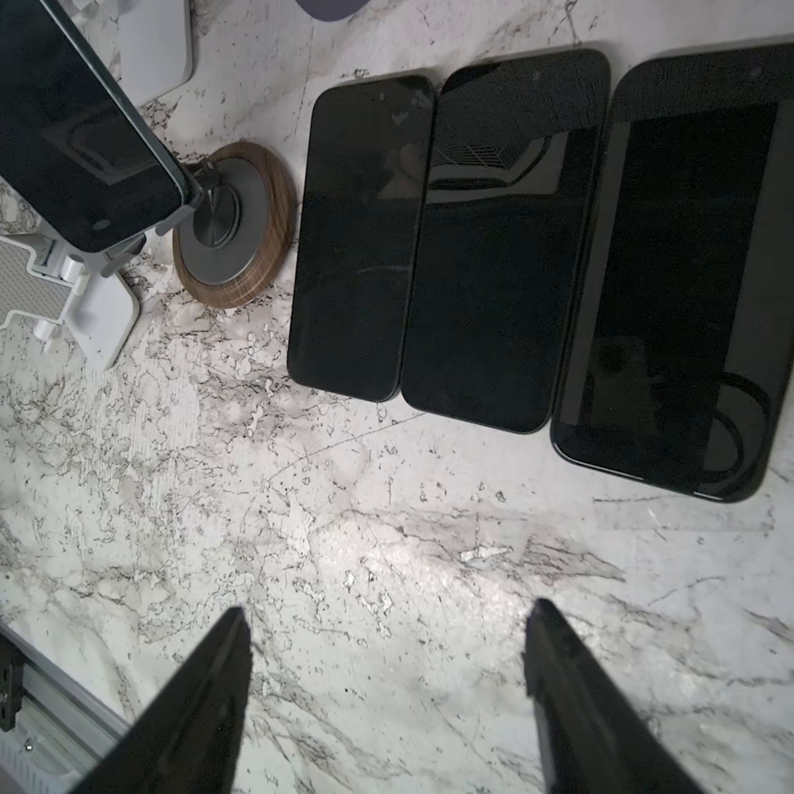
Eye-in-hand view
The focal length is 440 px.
Is a right pan the correct fix for the black phone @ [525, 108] being off-centre?
yes
Which side should I shove the black phone from, right or left, so it slides out of the frame across the closer side edge?
left
